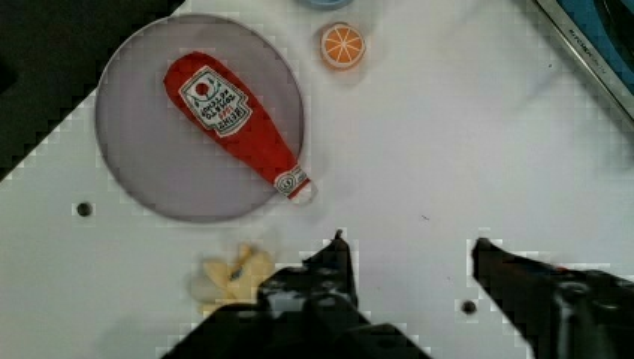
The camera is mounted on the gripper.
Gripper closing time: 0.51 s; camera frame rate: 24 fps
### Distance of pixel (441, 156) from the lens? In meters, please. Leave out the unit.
0.550

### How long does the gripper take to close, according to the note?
The gripper takes 0.51 s to close.

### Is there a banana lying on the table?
No, there is no banana on the table.

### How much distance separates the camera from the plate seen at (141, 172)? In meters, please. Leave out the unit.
0.537

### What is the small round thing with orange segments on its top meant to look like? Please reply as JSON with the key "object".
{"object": "orange slice"}

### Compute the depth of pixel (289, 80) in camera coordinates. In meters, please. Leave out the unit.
0.528

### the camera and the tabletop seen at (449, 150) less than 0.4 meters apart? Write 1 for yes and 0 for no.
0

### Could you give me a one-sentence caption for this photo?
A red ketchup bottle lies on a round grey plate on a white table, seen above a robot's black gripper.

